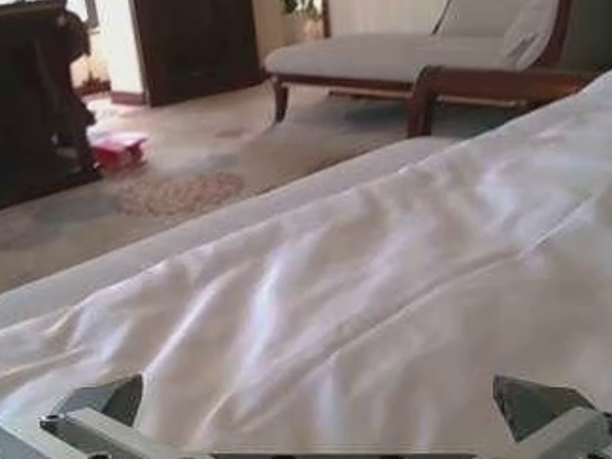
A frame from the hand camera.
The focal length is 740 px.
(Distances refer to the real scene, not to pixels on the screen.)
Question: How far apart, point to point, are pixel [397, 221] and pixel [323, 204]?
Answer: 0.10 m

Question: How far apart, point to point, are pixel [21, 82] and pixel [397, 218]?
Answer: 2.98 m

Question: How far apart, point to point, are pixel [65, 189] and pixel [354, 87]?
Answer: 1.46 m

